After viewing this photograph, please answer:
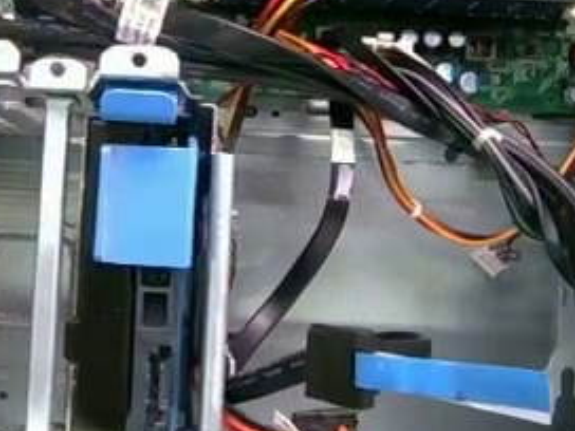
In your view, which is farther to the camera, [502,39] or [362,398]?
[502,39]

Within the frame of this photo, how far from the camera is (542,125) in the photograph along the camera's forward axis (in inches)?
13.66

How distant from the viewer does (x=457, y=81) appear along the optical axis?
1.090ft

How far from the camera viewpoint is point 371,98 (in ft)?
0.892

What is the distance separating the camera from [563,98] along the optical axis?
13.42 inches

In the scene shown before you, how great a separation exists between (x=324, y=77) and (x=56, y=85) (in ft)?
0.363

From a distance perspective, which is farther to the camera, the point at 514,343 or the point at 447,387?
the point at 514,343

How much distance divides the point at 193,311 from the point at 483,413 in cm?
19.6

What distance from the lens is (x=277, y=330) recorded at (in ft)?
1.121

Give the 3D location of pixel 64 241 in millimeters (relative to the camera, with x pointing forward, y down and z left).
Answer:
(184, 6, 50)

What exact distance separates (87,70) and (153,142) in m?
0.022

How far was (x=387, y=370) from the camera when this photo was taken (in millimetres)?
160

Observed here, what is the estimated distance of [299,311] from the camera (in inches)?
13.55

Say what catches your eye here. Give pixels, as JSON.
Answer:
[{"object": "blue-ended flat cable", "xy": [451, 379]}]

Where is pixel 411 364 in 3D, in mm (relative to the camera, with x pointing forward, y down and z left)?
(158, 26, -21)

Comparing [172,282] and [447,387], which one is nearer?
[447,387]

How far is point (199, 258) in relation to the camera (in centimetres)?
19.4
